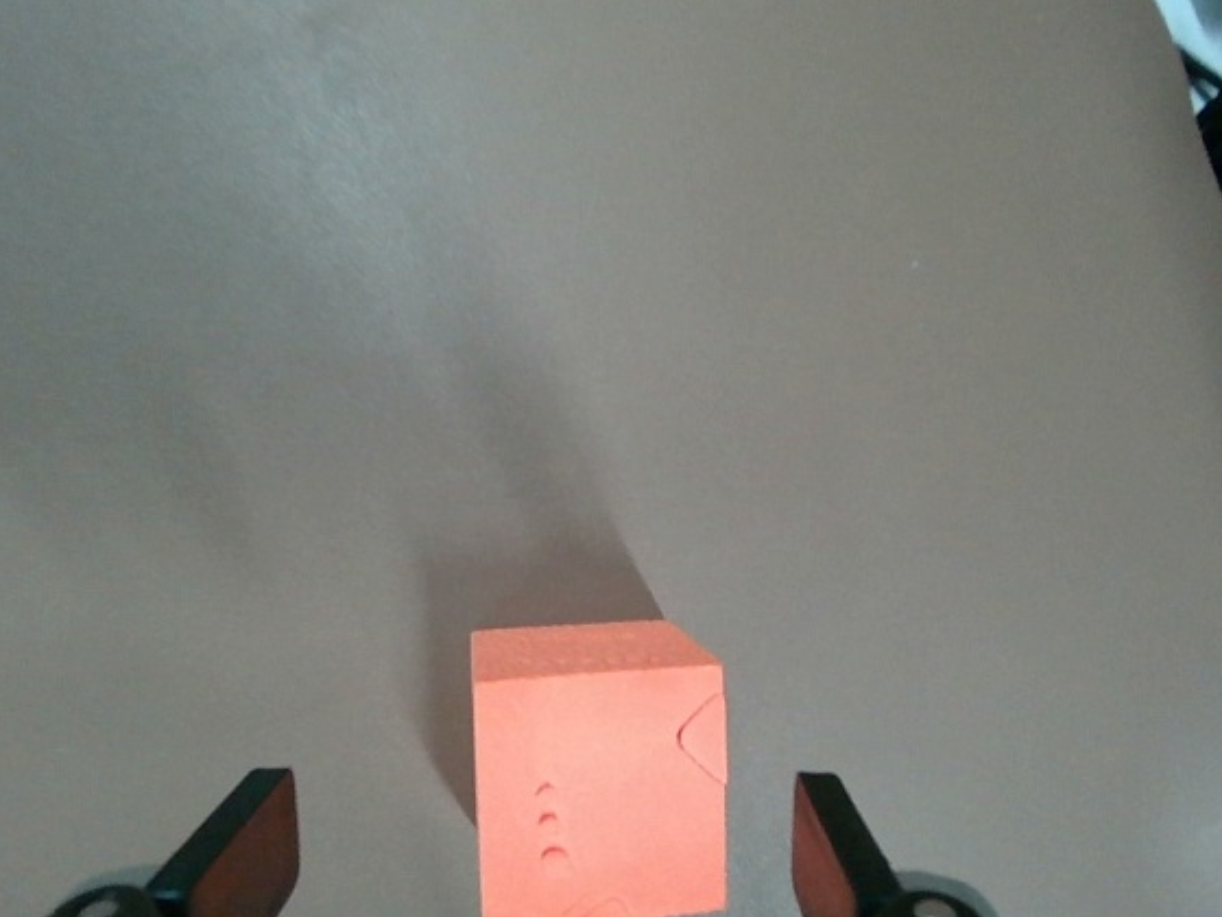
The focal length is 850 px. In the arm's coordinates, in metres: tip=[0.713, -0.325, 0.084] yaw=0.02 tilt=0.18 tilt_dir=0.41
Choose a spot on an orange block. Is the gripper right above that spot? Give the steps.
Orange block: pixel (598, 717)
Where the gripper would land: (530, 770)
Error right in the picture ≈ 0.016 m
Error up in the picture ≈ 0.012 m
Picture right, in the arm's axes = (cos(yaw), sin(yaw)) = (cos(0.02), sin(0.02)) = (1.000, 0.020)
Picture up, in the arm's axes = (-sin(yaw), cos(yaw)) = (-0.020, 1.000)
Move = error right · picture right + error up · picture up = 0.016 · (1.000, 0.020) + 0.012 · (-0.020, 1.000) = (0.016, 0.012) m
Goal = tip + move = (0.713, -0.325) + (0.016, 0.012) = (0.729, -0.313) m
Distance to move = √(0.016² + 0.012²) = 0.02000 m
Lined up (within 0.02 m)? 0.02000 ≥ 0.02, so no
